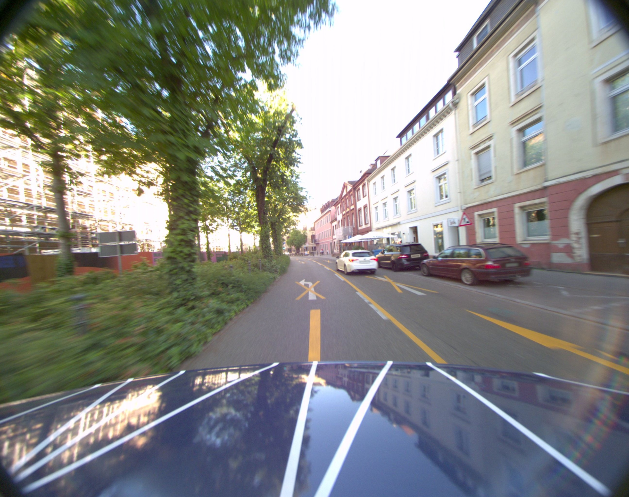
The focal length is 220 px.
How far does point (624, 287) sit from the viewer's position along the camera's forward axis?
6305mm

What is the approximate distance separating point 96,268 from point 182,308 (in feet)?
29.2

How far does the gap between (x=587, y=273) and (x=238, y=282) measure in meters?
12.3

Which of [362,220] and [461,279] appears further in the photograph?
[362,220]

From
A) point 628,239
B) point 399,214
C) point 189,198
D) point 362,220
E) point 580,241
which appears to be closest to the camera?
point 189,198

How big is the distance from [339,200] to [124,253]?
3744 cm

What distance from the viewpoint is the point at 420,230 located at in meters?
18.5

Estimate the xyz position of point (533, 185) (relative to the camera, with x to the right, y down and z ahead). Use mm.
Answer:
(9483, -2866, 9626)

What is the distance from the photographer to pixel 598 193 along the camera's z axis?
24.2 ft

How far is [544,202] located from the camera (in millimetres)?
9227

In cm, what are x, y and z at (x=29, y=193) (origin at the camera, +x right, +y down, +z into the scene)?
(-2264, -451, 1746)

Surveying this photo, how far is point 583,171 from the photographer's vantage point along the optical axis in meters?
7.75

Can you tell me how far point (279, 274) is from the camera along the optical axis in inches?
537

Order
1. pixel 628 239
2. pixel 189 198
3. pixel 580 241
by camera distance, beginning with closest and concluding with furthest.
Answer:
pixel 189 198 < pixel 628 239 < pixel 580 241

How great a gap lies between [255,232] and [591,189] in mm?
36828

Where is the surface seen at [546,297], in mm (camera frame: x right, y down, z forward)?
(6486, 1305, 6210)

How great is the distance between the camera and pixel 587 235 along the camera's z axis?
796 cm

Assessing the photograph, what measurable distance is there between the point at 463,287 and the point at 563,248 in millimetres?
4315

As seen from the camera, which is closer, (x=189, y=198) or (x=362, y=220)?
(x=189, y=198)

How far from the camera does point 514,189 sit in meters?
10.5

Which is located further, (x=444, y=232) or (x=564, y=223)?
(x=444, y=232)

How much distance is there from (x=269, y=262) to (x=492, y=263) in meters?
11.0

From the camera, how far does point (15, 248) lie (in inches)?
645
